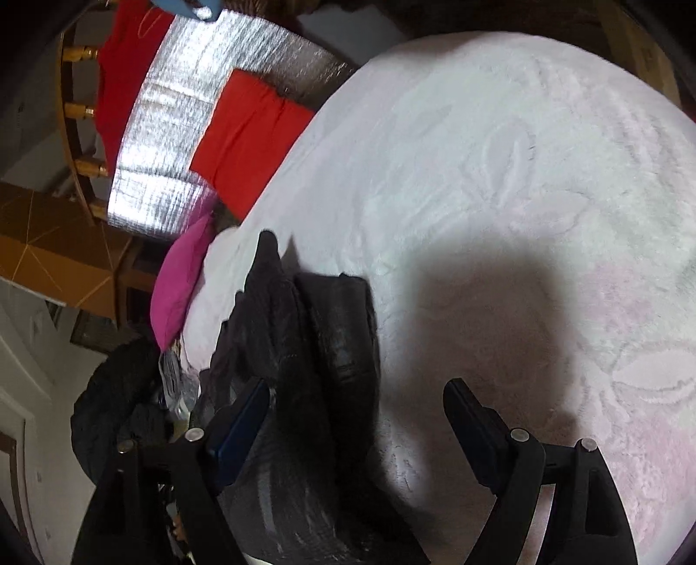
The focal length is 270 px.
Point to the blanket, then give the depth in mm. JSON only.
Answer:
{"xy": [500, 195], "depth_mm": 129}

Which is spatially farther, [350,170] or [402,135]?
[350,170]

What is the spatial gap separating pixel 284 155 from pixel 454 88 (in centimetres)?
52.8

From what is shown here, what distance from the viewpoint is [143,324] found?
90.9cm

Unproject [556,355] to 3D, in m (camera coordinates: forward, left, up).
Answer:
(0.091, -0.089, -0.021)

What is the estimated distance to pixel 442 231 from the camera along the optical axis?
159 mm

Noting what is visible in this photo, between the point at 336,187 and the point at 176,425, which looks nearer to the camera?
the point at 336,187

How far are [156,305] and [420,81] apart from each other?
0.912 meters

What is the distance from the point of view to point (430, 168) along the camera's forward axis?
0.178m

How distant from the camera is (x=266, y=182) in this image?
639 millimetres

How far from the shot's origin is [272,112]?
0.550 meters

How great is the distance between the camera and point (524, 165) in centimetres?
11.8

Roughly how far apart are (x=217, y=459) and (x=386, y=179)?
23.2 cm

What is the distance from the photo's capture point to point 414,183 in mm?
188

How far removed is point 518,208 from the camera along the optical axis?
0.119 m

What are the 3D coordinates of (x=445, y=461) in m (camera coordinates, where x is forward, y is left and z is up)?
(0.117, -0.049, -0.081)

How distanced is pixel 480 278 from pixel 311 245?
20.7 centimetres

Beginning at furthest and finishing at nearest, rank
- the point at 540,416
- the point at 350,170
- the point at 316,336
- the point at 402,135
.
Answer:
1. the point at 350,170
2. the point at 402,135
3. the point at 316,336
4. the point at 540,416
